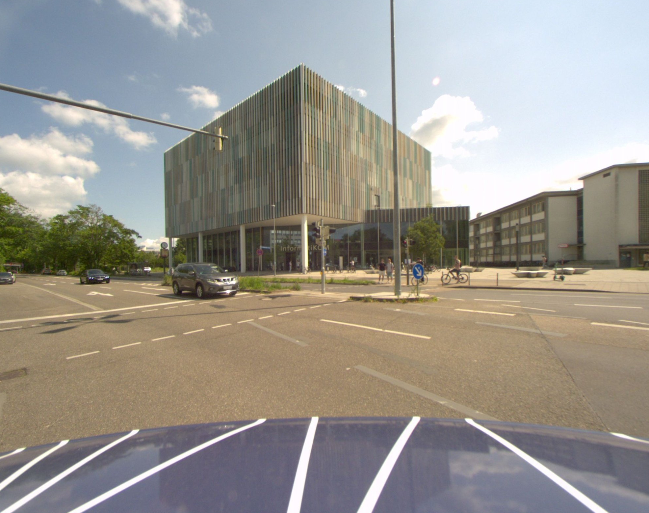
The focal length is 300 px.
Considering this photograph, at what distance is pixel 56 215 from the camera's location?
61615mm

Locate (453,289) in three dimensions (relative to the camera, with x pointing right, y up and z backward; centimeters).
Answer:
(777, -203, -1833)

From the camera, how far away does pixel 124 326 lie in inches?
335

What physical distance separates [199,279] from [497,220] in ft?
217

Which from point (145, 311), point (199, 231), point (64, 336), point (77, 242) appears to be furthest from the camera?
point (77, 242)

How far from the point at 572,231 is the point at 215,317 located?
54745 mm

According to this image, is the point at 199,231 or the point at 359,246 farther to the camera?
the point at 199,231

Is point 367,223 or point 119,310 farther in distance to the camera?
point 367,223

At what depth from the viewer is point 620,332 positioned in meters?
6.42

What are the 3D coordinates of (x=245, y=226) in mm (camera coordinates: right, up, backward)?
(-13425, 5048, -50130)

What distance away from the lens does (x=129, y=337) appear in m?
7.12

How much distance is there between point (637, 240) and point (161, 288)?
54.3 metres

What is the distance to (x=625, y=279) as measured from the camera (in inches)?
805

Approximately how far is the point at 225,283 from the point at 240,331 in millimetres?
6713

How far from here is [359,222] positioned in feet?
165

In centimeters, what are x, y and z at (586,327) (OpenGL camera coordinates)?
(588, -161, -688)

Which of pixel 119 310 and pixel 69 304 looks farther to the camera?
pixel 69 304

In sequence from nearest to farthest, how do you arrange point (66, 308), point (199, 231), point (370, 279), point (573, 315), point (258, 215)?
point (573, 315), point (66, 308), point (370, 279), point (258, 215), point (199, 231)

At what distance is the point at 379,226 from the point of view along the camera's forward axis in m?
50.8

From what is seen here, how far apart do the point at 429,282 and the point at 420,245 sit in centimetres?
792

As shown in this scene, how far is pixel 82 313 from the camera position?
432 inches

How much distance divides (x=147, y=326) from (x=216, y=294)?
4652mm

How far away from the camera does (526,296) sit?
1408cm
